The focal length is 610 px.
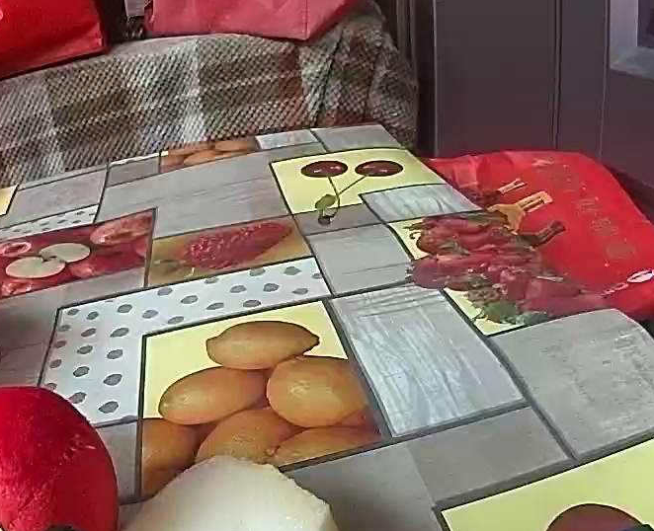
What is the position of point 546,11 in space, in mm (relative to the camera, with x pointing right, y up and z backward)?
(280, 341, -714)

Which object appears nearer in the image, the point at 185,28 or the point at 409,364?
the point at 409,364

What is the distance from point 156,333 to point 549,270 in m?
0.218

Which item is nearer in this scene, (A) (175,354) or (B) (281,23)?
(A) (175,354)

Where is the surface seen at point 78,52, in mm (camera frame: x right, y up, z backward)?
(-318, 283, -710)

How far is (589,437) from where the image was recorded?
208 millimetres

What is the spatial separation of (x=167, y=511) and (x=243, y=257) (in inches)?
8.99

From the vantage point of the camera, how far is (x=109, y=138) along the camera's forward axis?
720 mm

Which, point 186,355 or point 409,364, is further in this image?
point 186,355

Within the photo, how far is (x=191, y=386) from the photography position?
26.8cm

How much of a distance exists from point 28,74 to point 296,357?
621 millimetres

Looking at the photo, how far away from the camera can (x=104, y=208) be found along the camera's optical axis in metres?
0.514

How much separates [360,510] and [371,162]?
14.98 inches

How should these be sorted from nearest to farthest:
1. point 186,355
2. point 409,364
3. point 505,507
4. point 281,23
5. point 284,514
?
point 284,514, point 505,507, point 409,364, point 186,355, point 281,23

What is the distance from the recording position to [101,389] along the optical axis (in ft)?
0.894

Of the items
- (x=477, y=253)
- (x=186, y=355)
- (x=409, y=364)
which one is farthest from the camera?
(x=477, y=253)

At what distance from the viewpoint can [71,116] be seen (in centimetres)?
70.4

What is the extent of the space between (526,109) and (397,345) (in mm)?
594

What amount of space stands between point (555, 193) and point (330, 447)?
1.763ft

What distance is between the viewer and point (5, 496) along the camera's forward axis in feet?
0.456

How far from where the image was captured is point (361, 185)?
488 millimetres

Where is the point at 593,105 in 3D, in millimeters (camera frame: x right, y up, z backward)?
(324, 208, -688)

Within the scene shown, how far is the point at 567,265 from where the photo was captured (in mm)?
577
